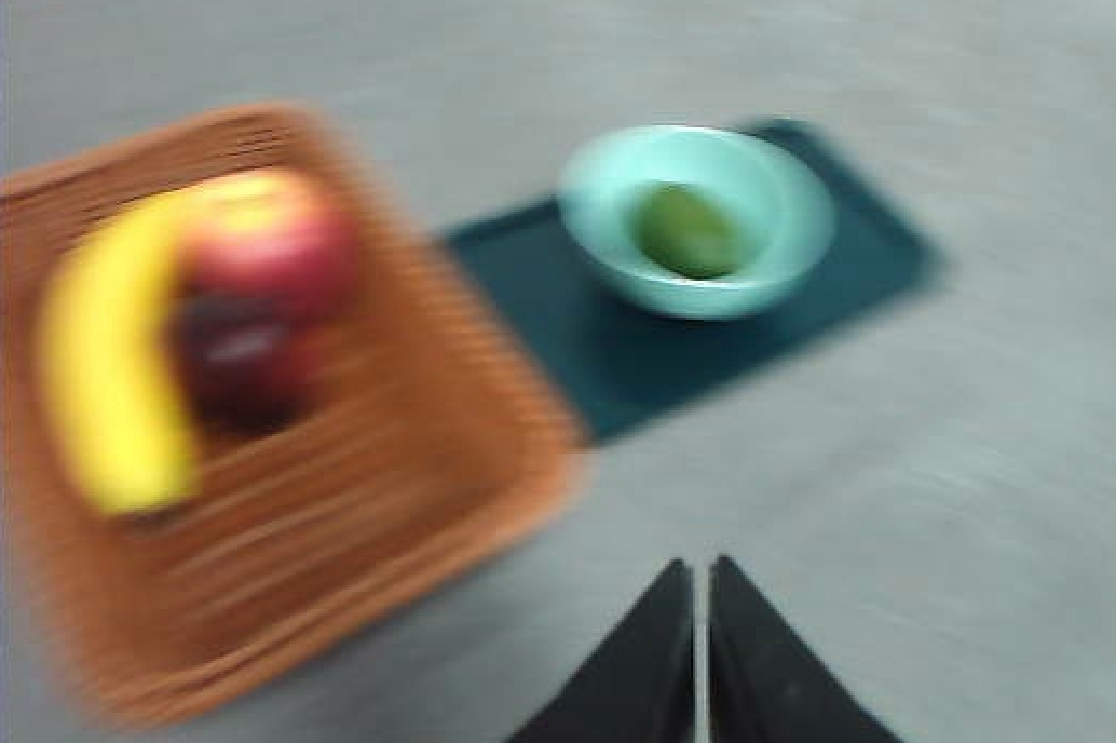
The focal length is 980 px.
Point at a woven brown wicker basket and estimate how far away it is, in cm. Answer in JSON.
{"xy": [430, 456], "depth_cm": 45.0}
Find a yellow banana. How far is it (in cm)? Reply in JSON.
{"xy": [117, 409], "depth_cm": 40.9}
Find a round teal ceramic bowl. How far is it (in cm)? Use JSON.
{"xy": [769, 197], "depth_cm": 52.3}
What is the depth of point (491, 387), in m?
0.41
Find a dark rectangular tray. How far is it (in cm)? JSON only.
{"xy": [627, 366], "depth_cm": 50.4}
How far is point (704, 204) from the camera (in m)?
0.52
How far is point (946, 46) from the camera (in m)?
0.72
